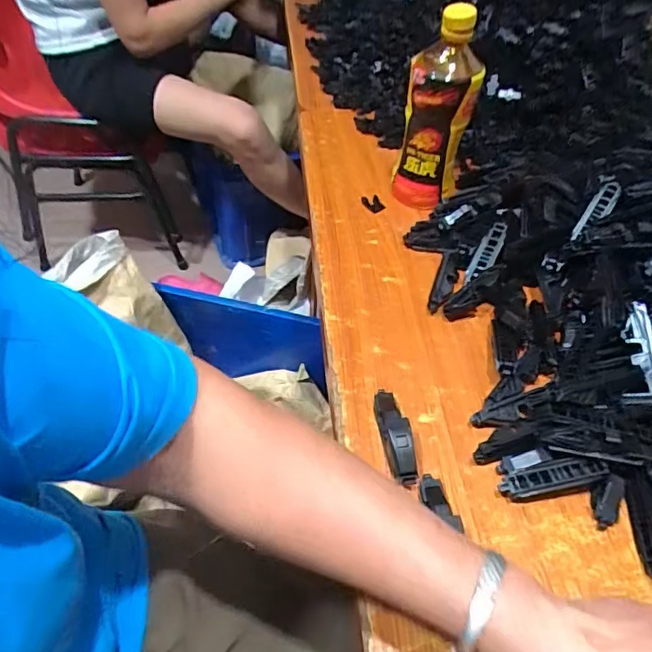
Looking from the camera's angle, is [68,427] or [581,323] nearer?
[68,427]

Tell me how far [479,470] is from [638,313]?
0.19 meters

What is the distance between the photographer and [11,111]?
1101 millimetres

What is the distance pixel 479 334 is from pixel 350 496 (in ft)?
0.85

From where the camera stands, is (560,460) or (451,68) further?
(451,68)

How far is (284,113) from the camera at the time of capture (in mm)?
1388

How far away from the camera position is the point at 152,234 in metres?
1.41

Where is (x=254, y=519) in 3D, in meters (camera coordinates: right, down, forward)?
(-0.038, 0.104, 0.283)

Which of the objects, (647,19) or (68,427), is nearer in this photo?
(68,427)

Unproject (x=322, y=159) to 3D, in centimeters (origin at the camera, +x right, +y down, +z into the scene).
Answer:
(-0.5, -21.6, 68.4)

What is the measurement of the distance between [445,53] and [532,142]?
22.6 centimetres

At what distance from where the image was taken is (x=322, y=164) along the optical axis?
0.67 metres

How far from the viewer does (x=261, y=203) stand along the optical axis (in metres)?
1.32

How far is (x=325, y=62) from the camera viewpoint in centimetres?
82.4

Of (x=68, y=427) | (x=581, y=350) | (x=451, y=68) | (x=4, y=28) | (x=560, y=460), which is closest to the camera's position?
(x=68, y=427)

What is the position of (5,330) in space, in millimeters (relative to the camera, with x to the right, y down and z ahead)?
(-124, 2, 204)

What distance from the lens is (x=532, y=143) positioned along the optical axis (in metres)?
0.67

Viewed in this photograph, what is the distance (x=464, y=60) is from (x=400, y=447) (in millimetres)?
371

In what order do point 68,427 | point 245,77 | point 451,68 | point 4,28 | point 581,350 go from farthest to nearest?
point 245,77
point 4,28
point 451,68
point 581,350
point 68,427

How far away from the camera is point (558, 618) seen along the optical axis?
25.6 cm

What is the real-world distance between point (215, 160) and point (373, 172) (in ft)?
2.79

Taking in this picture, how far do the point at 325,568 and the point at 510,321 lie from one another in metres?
0.29

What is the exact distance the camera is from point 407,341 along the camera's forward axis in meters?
0.48
